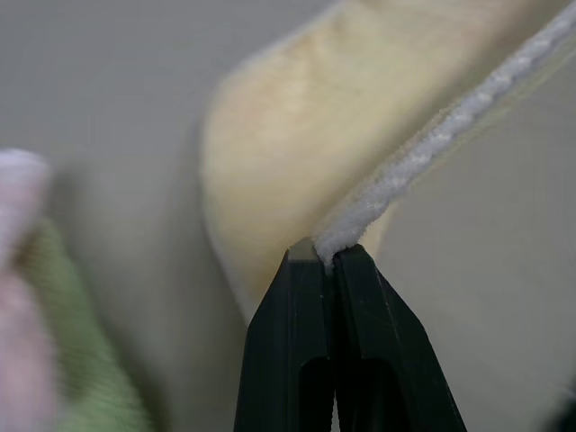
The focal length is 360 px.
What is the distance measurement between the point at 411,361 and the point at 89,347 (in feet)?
0.497

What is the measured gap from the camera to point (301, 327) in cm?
6.2

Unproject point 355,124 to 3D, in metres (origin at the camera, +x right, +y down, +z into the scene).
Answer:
(0.038, -0.053, 0.202)

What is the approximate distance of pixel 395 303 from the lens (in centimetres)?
6.9

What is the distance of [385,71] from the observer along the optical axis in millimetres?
213

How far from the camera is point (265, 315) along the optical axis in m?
0.067

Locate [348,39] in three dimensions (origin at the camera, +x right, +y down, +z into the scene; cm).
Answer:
(4.0, -11.8, 23.2)

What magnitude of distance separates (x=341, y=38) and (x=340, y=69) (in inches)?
1.17

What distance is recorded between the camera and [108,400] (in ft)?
0.496

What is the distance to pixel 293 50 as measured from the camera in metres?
0.240

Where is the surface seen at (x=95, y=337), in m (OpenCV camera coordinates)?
(-0.089, 0.056, 0.163)

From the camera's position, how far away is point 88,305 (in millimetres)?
174

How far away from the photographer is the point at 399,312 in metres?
0.067

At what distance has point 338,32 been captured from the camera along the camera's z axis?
23.8 centimetres

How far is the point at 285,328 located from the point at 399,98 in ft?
0.578
